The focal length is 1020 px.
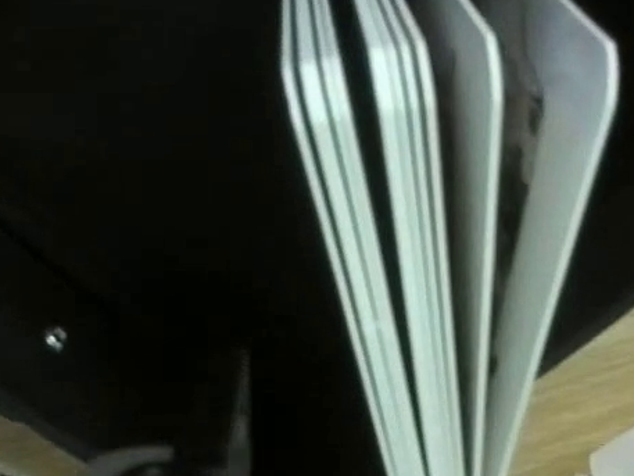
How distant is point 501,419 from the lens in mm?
168

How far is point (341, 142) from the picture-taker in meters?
0.145

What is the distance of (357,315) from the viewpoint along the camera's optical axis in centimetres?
15.9

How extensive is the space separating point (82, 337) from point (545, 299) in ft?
0.449

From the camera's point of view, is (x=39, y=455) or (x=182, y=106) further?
(x=39, y=455)

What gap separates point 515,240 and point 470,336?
0.017m

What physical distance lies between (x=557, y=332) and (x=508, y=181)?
57 mm

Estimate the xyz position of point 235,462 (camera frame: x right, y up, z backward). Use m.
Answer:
(-0.010, -0.029, -0.129)

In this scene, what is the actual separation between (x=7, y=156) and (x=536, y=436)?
0.574 feet

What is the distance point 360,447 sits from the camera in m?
0.236

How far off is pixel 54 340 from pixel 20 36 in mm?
72

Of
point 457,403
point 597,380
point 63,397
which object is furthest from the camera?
point 597,380

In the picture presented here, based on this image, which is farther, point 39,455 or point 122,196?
point 39,455

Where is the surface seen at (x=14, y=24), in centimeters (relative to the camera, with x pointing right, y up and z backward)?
(-7.0, 5.0, -23.9)

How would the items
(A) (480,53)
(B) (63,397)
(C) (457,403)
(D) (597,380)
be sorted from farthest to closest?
1. (D) (597,380)
2. (B) (63,397)
3. (C) (457,403)
4. (A) (480,53)

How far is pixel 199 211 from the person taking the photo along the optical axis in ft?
0.867

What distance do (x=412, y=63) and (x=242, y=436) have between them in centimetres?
5.7

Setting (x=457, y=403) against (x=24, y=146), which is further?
(x=24, y=146)

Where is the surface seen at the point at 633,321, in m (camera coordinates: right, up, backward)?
(0.091, -0.024, -0.291)

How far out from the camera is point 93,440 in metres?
0.228

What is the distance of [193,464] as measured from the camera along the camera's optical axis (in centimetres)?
12.2

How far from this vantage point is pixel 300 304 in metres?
0.277

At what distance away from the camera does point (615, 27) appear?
244 millimetres
